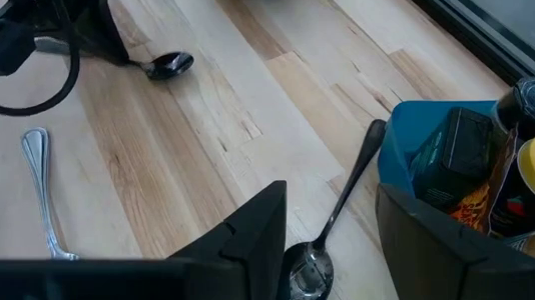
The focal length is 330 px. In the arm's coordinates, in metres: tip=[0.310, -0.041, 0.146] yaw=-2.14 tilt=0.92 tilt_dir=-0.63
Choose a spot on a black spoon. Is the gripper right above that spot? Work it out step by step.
Black spoon: at (306, 282)
Spot straight below the gripper: (302, 273)
Error right in the picture ≈ 0.002 m
Error up in the picture ≈ -0.006 m
Picture right, in the arm's axes = (cos(yaw), sin(yaw)) = (cos(-2.14), sin(-2.14)) = (-0.539, -0.842)
Picture up, in the arm's axes = (-sin(yaw), cos(yaw)) = (0.842, -0.539)
Move = error right * picture right + error up * picture up = 0.002 * (-0.539, -0.842) + (-0.006) * (0.842, -0.539) = (-0.006, 0.002) m
Target = tip + move = (0.310, -0.041) + (-0.006, 0.002) = (0.304, -0.039) m
Length of the move = sqrt((-0.006)^2 + 0.002^2) = 0.006 m
Lined up (within 0.02 m)? 0.006 < 0.02, so yes
